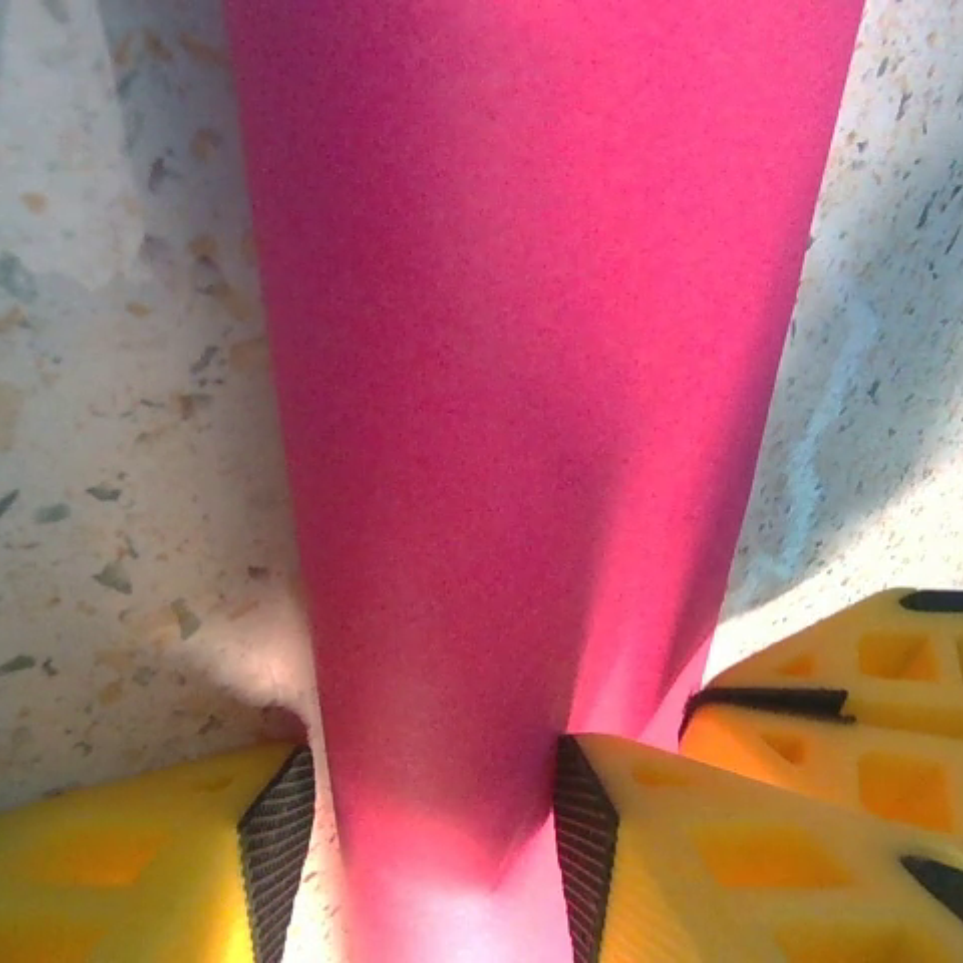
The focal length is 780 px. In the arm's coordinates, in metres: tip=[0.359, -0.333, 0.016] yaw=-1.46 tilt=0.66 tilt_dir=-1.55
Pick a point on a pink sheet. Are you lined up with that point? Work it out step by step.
Pink sheet: at (530, 209)
Spot straight below the gripper: (423, 767)
Error right in the image: about 0.009 m
Error up in the image: about 0.063 m
Image right, in the arm's axes = (cos(yaw), sin(yaw)) = (cos(-1.46), sin(-1.46)) = (0.111, -0.994)
Image up, in the arm's axes = (-sin(yaw), cos(yaw)) = (0.994, 0.111)
Move = error right * image right + error up * image up = 0.009 * (0.111, -0.994) + 0.063 * (0.994, 0.111) = (0.064, -0.002) m
Goal = tip + move = (0.359, -0.333) + (0.064, -0.002) = (0.423, -0.335) m
Length of the move = sqrt(0.064^2 + (-0.002)^2) = 0.064 m
Lined up (within 0.02 m)? 0.064 >= 0.02, so no
